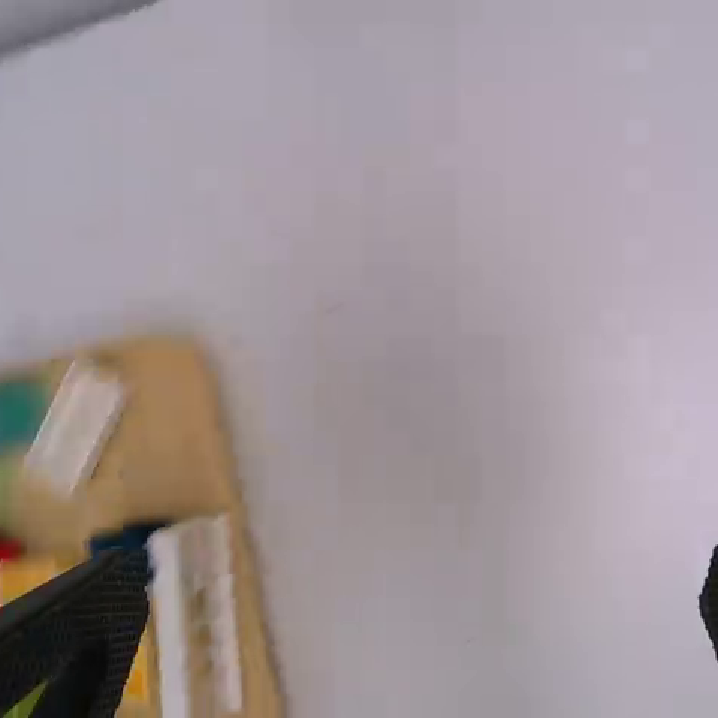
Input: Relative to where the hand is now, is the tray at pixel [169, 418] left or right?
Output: Left.
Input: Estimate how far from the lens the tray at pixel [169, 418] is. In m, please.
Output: About 0.296 meters.
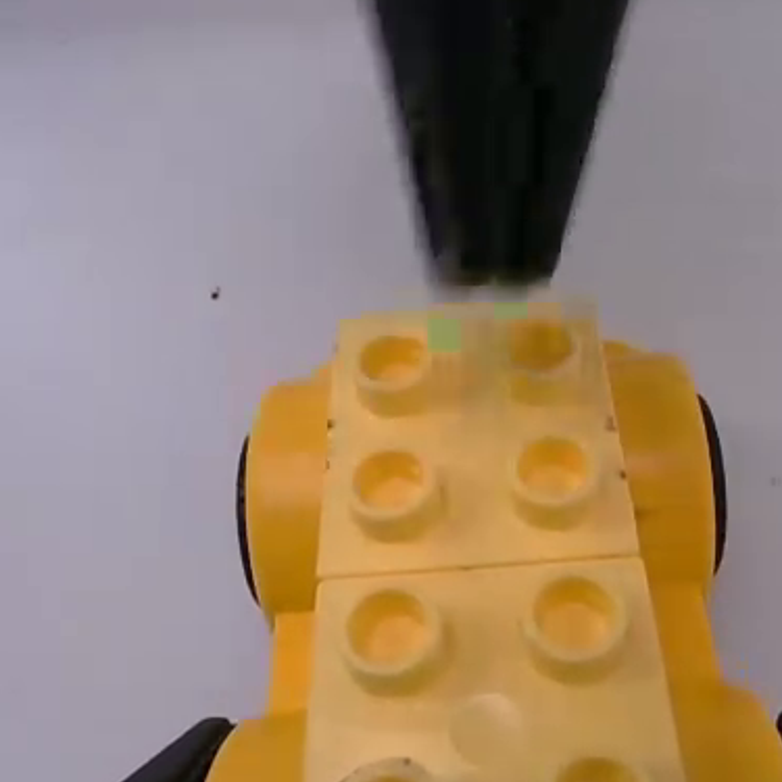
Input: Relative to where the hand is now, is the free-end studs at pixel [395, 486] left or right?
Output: Left.
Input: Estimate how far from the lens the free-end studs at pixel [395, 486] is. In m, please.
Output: About 0.084 meters.
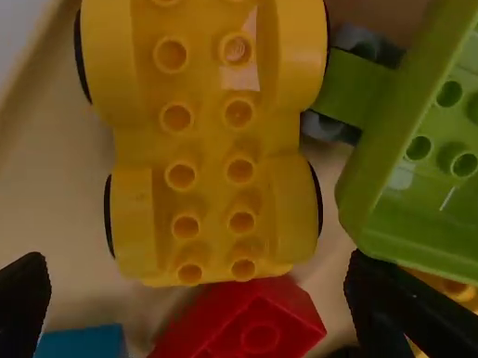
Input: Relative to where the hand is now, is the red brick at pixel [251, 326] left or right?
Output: Right.
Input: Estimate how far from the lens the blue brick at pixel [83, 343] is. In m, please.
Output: About 0.139 meters.
